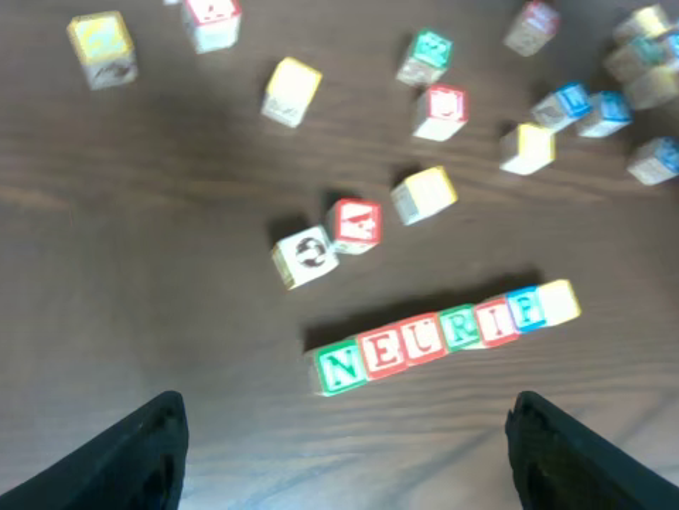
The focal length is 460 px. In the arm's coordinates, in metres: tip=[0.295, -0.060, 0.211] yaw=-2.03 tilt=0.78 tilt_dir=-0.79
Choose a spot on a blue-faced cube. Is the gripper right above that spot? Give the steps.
Blue-faced cube: pixel (562, 108)
Spot straight below the gripper: (236, 393)
Gap right in the picture ~ 0.262 m
Gap up in the picture ~ 0.244 m
Picture right, in the arm's axes = (cos(yaw), sin(yaw)) = (cos(-2.03), sin(-2.03)) = (-0.443, -0.896)
Picture up, in the arm's axes = (-sin(yaw), cos(yaw)) = (0.896, -0.443)
Move = gap right * picture right + gap up * picture up = 0.262 * (-0.443, -0.896) + 0.244 * (0.896, -0.443) = (0.103, -0.343) m
Goal = tip + move = (0.295, -0.060) + (0.103, -0.343) = (0.398, -0.403) m
Length of the move = sqrt(0.103**2 + (-0.343)**2) = 0.358 m
Lined up (within 0.02 m)? 0.358 >= 0.02, so no
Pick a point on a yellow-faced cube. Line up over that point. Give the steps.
Yellow-faced cube: pixel (528, 146)
Spot straight below the gripper: (236, 393)
Gap right in the picture ~ 0.219 m
Gap up in the picture ~ 0.198 m
Picture right, in the arm's axes = (cos(yaw), sin(yaw)) = (cos(-2.03), sin(-2.03)) = (-0.443, -0.896)
Picture up, in the arm's axes = (-sin(yaw), cos(yaw)) = (0.896, -0.443)
Move = gap right * picture right + gap up * picture up = 0.219 * (-0.443, -0.896) + 0.198 * (0.896, -0.443) = (0.080, -0.284) m
Goal = tip + move = (0.295, -0.060) + (0.080, -0.284) = (0.375, -0.344) m
Length of the move = sqrt(0.080**2 + (-0.284)**2) = 0.295 m
Lined up before moving (within 0.02 m)? 0.295 >= 0.02, so no
